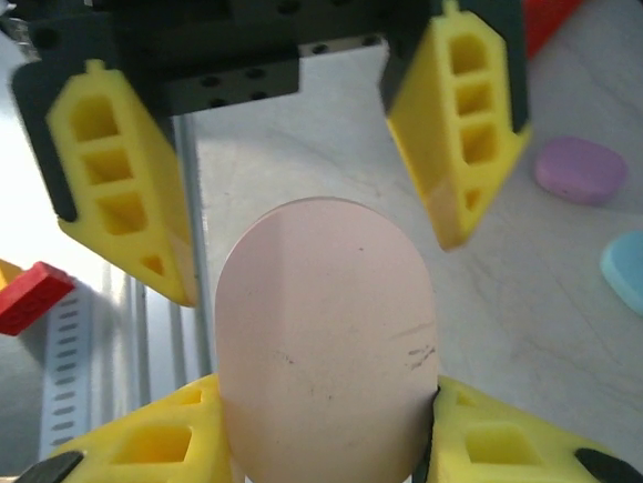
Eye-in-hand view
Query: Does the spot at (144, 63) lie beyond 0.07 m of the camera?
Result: yep
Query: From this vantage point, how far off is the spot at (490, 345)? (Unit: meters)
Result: Approximately 0.298 m.
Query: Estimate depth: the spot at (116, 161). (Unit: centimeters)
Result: Around 11.1 cm.
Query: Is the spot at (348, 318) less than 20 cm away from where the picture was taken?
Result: yep
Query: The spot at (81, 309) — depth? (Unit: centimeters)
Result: That's 36.6 cm.
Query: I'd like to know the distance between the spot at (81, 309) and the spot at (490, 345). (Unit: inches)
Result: Somewhere around 12.9 in.
